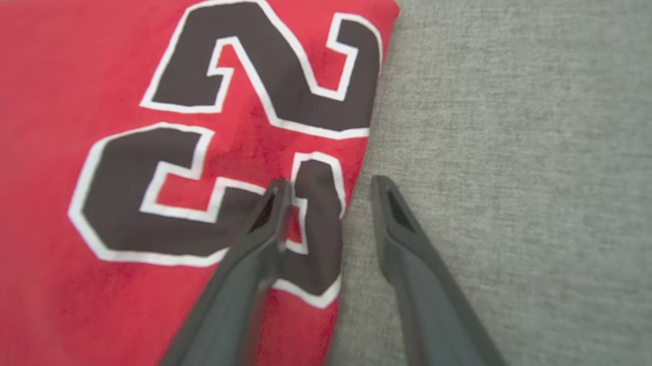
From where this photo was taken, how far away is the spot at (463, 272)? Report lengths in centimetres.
9.0cm
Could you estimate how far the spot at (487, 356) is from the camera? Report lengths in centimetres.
5.9cm
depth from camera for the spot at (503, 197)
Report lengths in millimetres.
94mm
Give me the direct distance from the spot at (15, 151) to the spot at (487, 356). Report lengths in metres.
0.150m
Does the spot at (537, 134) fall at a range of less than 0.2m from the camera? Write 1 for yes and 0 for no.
1
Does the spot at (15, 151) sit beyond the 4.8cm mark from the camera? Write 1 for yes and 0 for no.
1
